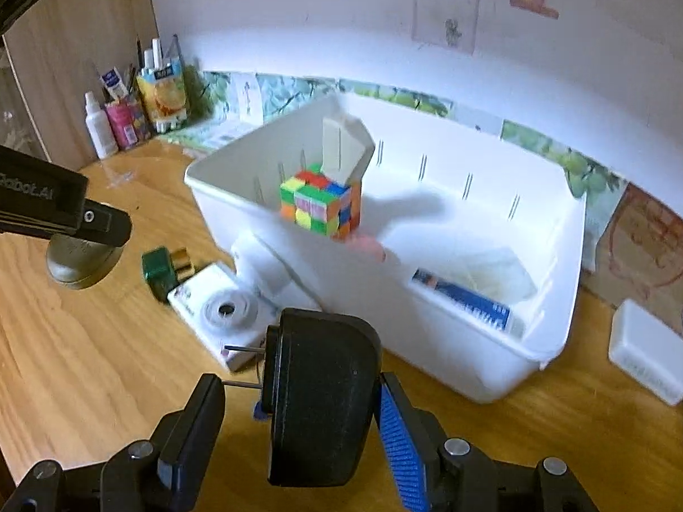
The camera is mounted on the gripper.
Estimate the distance that separates the white bin at [446, 189] and the multicoloured cube at [324, 207]. Answer in mm. Format: JSON
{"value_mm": 182}

Estimate the black plug adapter at [324, 361]'s real width, not how big it looks in the image. Answer in mm. Format: JSON
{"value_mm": 38}

From the camera's point of view, is the multicoloured cube at [324, 207] or the black plug adapter at [324, 361] farther away? Format: JSON
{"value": "multicoloured cube"}

